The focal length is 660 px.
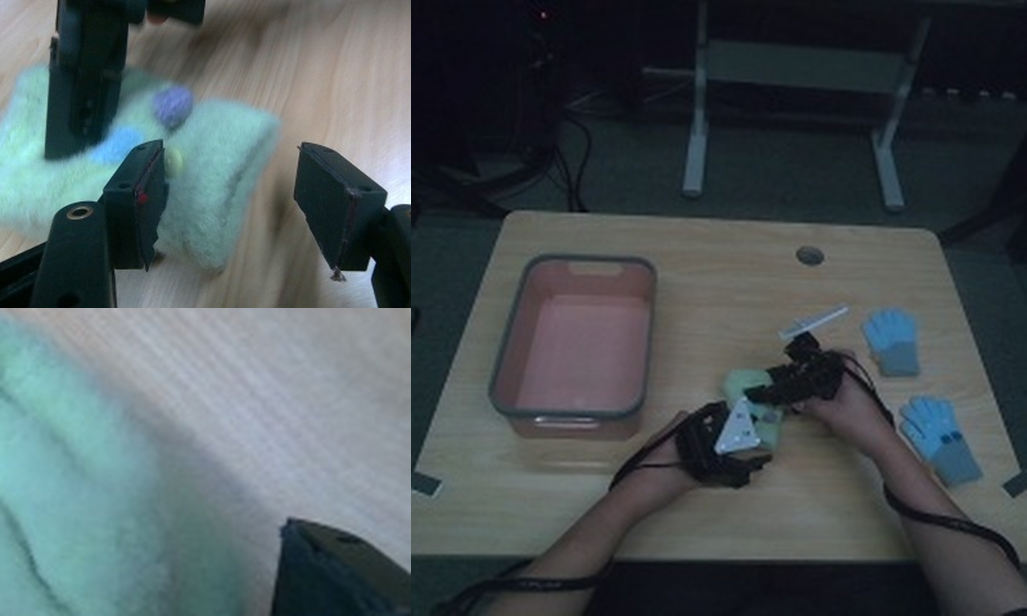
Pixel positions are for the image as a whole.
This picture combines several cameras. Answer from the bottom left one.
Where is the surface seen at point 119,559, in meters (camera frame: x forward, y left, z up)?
(0.088, 0.012, -0.013)

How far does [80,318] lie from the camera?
149 mm

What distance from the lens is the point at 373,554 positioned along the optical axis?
0.088 metres

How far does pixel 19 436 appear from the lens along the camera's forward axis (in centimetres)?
8.6

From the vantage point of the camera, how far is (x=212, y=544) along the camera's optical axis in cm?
11.8

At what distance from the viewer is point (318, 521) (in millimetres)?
123

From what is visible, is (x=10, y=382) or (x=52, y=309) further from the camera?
(x=52, y=309)

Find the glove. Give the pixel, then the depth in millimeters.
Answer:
[43, 554], 92 millimeters

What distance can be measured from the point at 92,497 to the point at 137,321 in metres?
0.072

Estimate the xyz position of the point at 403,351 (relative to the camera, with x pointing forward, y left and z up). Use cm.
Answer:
(13.7, -3.5, 2.0)

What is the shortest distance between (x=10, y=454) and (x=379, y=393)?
0.244 ft

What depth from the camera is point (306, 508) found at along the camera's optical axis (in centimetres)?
12.4

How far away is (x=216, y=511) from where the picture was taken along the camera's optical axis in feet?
0.409

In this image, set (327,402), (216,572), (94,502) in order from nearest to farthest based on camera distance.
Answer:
(94,502)
(216,572)
(327,402)

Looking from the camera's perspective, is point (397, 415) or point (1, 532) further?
point (397, 415)

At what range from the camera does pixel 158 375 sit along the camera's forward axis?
0.140 m

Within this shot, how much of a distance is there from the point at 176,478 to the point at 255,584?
0.083 feet

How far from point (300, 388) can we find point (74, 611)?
0.067 metres
